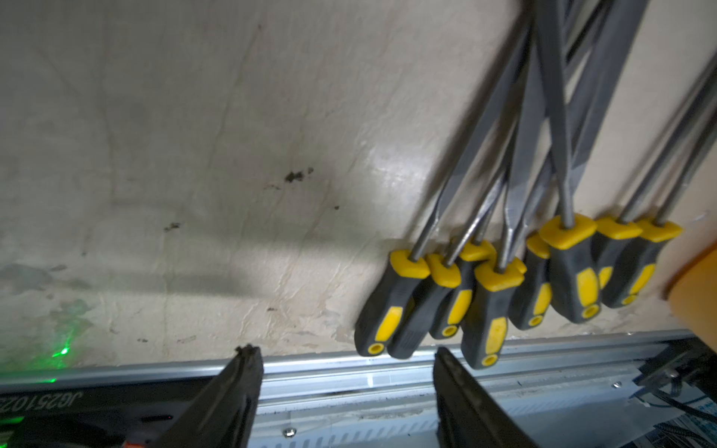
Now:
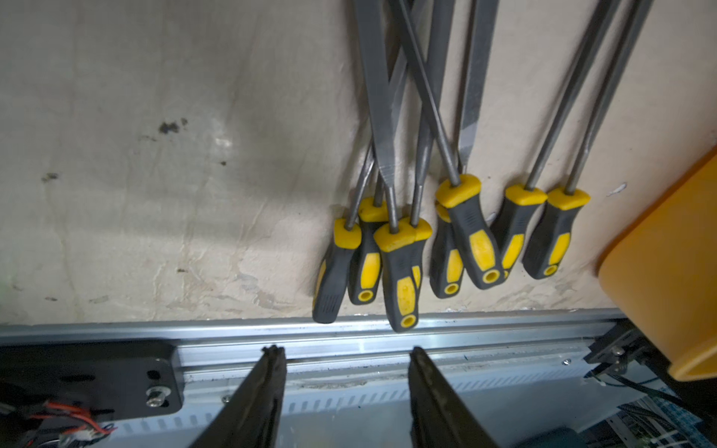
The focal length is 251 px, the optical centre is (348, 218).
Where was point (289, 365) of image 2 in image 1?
[349, 395]
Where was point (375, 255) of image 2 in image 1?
[468, 292]
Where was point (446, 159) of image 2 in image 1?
[565, 202]
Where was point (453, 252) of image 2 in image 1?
[544, 286]
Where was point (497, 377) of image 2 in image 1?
[545, 401]
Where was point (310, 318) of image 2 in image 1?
[384, 351]
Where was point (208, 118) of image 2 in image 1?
[333, 166]
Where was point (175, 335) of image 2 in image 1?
hidden
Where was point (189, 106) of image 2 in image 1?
[318, 156]
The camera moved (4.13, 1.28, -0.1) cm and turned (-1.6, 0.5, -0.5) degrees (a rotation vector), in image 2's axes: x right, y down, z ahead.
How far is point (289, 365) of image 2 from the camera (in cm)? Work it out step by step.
Match in image 1: (349, 395)
Lens distortion: small, but non-square pixels can throw off triangulation
Depth ≈ 18.2 cm
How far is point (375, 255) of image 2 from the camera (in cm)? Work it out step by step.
Match in image 1: (468, 292)
Lens distortion: small
With the camera's turn undone = (468, 292) rotated by (1.6, -0.5, 0.5) degrees = (464, 285)
Shift in x = 464 − 375 = 89 px
Pixels from centre = 464 − 348 = 116 px
Depth = (focal length × move right − pixels from centre × move ahead) ÷ shift = (251 × 4.13 − 116 × (-0.1)) ÷ 89 = (1036.63 − (-11.6)) ÷ 89 = 1048.23 ÷ 89 = 11.8 cm
